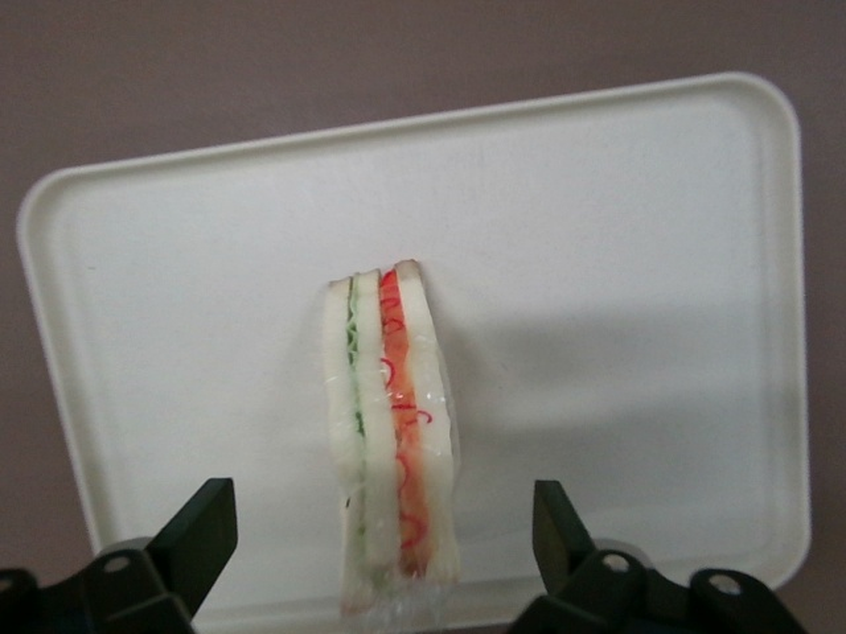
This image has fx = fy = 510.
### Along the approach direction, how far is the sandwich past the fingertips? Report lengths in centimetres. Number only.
3.7

